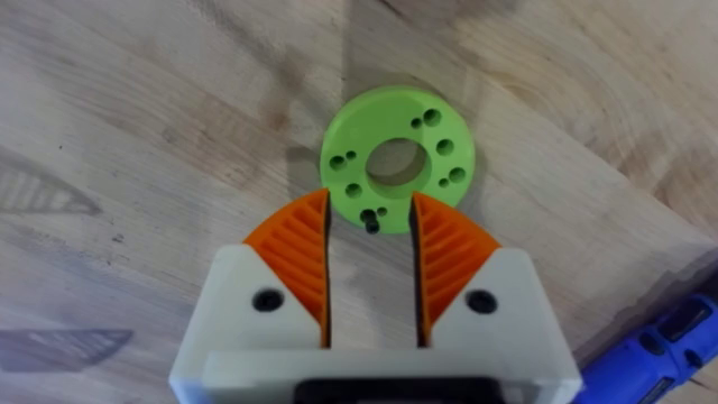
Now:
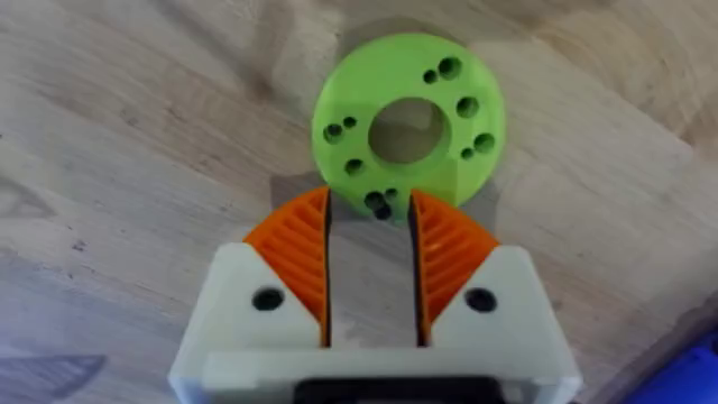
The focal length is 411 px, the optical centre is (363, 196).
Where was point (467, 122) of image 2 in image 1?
[444, 159]
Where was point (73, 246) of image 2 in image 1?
[113, 238]
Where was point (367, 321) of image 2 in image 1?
[356, 309]
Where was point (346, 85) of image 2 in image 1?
[349, 122]
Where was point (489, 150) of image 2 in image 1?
[461, 180]
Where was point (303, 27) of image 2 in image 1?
[316, 71]
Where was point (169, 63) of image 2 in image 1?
[205, 95]
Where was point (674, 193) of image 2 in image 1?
[612, 214]
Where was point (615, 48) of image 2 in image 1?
[566, 98]
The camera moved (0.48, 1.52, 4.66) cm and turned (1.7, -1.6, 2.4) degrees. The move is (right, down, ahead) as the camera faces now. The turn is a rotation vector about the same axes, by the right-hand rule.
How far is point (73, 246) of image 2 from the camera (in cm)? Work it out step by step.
Same point in image 1: (113, 238)
Lens distortion: small
Corrected for the turn = (113, 238) rotated by (-1.7, 1.6, -2.4) degrees = (130, 260)
Shift in x = 130 − 73 = 57 px
Pixels from centre = 130 − 363 = -233 px
Depth = (focal length × move right − pixels from centre × move ahead) / shift = (411 × 0.48 − (-233) × 4.66) / 57 = (197.28 − (-1085.78)) / 57 = 1283.06 / 57 = 22.5 cm
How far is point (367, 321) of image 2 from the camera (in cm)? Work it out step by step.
Same point in image 1: (356, 309)
Lens distortion: small
Corrected for the turn = (356, 309) rotated by (-1.7, 1.6, -2.4) degrees = (373, 322)
Shift in x = 373 − 367 = 6 px, too small to triangulate
Depth by eye ≈ 25.5 cm
